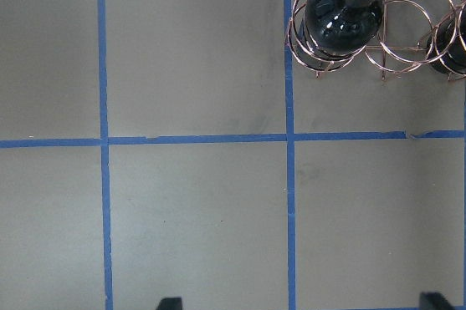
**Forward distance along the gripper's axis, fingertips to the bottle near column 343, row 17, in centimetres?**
roughly 18.3 centimetres

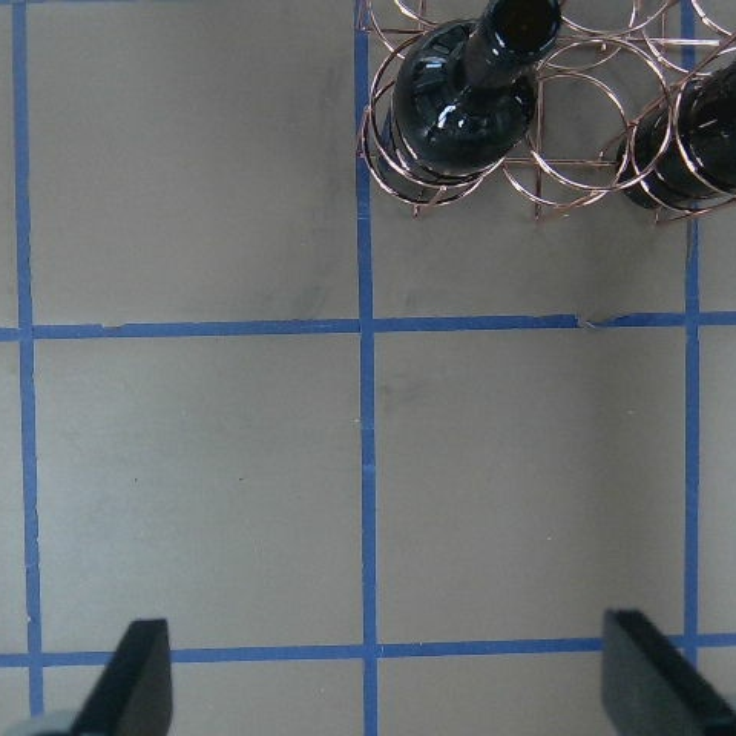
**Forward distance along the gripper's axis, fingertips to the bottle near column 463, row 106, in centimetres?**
roughly 18.2 centimetres

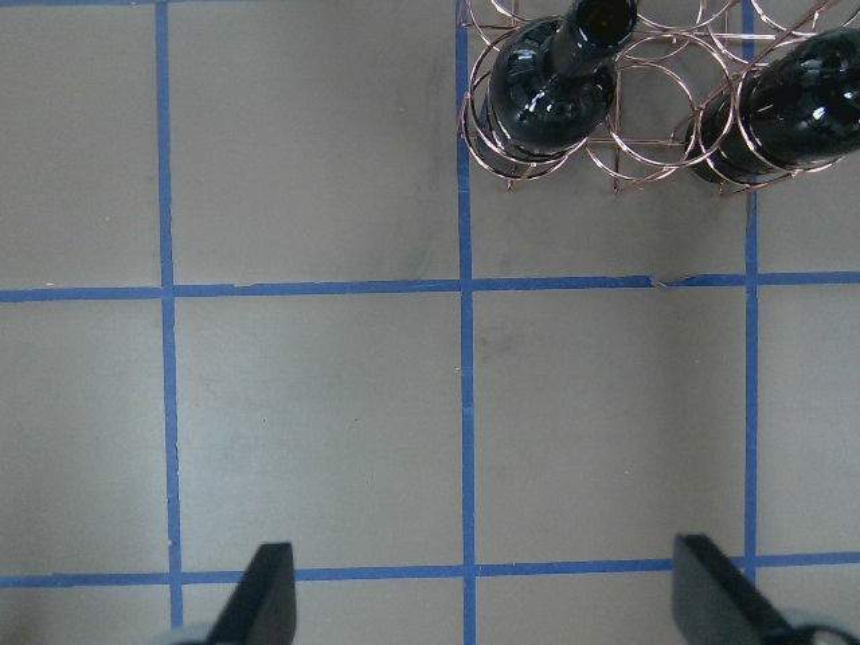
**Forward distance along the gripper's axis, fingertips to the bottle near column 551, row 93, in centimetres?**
roughly 18.2 centimetres

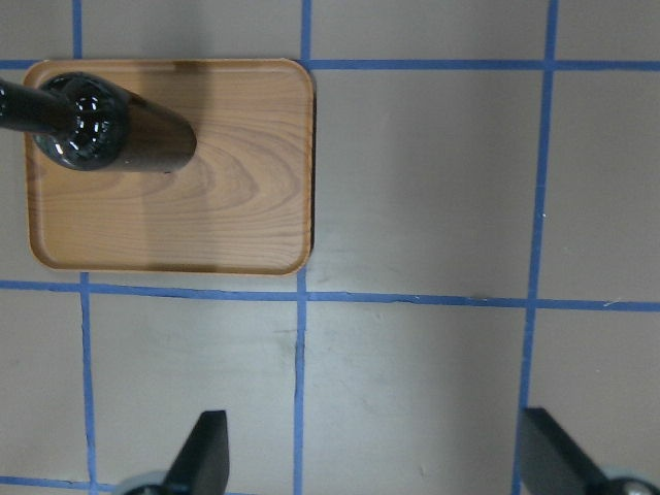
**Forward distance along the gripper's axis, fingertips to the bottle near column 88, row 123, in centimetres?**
roughly 19.1 centimetres

